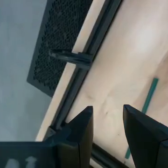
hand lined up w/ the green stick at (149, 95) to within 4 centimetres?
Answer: No
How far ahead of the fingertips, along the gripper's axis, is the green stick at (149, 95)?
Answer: ~127 millimetres
